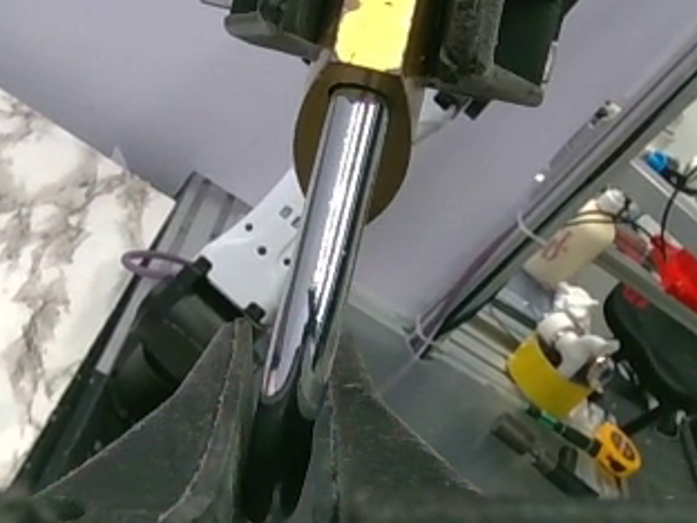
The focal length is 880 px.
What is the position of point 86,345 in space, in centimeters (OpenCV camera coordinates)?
(-20.5, 6.5, 67.8)

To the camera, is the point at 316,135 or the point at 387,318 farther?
the point at 387,318

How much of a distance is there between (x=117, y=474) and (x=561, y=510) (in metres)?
0.059

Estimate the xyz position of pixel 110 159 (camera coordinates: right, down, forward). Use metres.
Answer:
(-0.242, -0.103, 0.879)

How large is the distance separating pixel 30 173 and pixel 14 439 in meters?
0.275

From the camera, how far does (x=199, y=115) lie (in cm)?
85.9

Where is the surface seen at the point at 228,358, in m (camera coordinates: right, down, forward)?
(-0.017, 0.014, 0.125)

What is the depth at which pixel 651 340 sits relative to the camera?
1.802 meters

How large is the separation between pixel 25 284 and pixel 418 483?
0.653m

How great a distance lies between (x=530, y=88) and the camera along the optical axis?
167 millimetres

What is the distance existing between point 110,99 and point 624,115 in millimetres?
489

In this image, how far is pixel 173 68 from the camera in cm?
83.1

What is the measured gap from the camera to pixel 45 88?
0.857 metres

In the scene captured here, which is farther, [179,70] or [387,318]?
[387,318]

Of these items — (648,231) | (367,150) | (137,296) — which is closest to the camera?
(367,150)

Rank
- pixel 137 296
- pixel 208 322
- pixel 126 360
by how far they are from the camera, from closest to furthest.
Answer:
pixel 208 322, pixel 126 360, pixel 137 296

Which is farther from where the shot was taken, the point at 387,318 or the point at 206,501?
the point at 387,318

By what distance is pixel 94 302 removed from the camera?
71.3 cm

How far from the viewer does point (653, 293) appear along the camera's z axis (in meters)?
1.432

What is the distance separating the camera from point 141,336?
0.578 m

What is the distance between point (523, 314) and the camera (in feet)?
3.712

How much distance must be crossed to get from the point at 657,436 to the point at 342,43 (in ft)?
9.987

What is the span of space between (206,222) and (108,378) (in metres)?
0.243
